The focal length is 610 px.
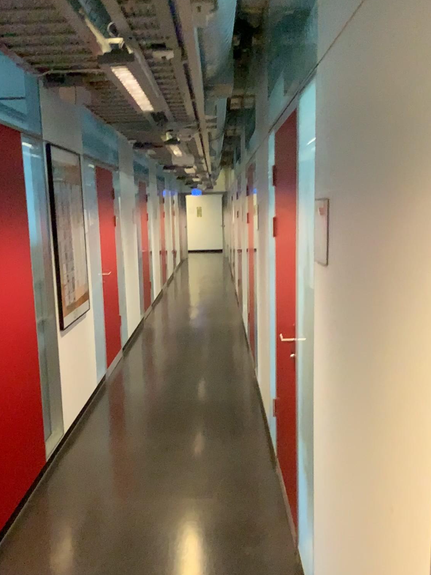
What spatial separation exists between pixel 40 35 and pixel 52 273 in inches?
87.2

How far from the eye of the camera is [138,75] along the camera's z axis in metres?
2.90

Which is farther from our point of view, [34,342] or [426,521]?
[34,342]

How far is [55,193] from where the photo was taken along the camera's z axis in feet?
14.2

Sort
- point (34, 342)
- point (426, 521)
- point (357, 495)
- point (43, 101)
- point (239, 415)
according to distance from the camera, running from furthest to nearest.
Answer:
point (239, 415) → point (43, 101) → point (34, 342) → point (357, 495) → point (426, 521)

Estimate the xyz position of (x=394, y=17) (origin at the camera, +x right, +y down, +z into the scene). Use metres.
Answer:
(0.34, -0.52, 1.20)

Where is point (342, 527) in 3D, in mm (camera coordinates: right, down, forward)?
(370, 697, 1750)

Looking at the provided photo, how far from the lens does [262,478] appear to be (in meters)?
3.78

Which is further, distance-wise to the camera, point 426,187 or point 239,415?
point 239,415

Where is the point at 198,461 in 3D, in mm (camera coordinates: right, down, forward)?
(-111, 1157, 4026)

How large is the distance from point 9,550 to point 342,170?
2.52m

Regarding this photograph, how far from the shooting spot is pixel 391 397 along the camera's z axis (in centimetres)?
123

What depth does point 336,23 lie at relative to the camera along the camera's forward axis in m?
1.72

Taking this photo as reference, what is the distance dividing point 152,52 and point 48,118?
204 cm

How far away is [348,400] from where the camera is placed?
168 centimetres

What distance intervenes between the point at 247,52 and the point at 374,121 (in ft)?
10.1

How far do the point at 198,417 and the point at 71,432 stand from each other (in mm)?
987

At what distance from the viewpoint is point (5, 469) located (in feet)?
10.2

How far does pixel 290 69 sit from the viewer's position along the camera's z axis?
3474mm

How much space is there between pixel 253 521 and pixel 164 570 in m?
0.63

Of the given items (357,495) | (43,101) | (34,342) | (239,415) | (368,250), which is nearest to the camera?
(368,250)

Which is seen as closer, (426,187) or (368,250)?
(426,187)

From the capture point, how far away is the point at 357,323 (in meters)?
1.56
